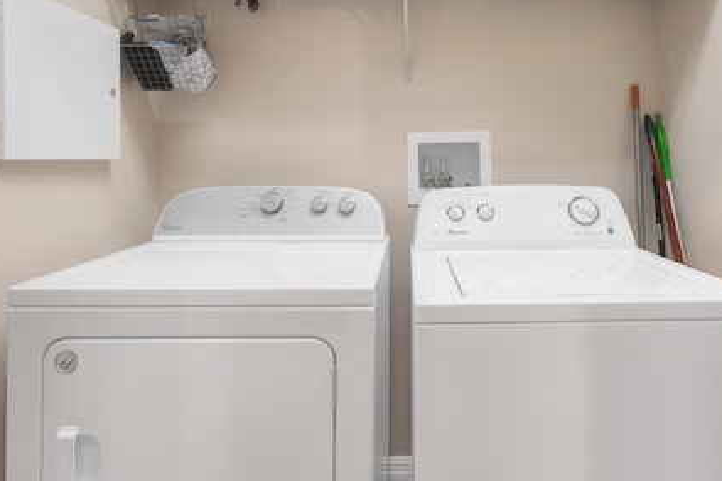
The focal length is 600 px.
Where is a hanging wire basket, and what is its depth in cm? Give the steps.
Position in the image: (169, 53)
Endpoints: (125, 31), (215, 75)
Apparent size = √((215 − 125)² + (75 − 31)²) = 100 px
Actual size ≈ 24.8 cm
Distance from the camera = focal length × actual size ÷ apparent size = 600 × 24.8 ÷ 100 = 148.8 cm
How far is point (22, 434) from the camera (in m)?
0.93
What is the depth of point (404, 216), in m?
1.64
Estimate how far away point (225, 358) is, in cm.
93.0
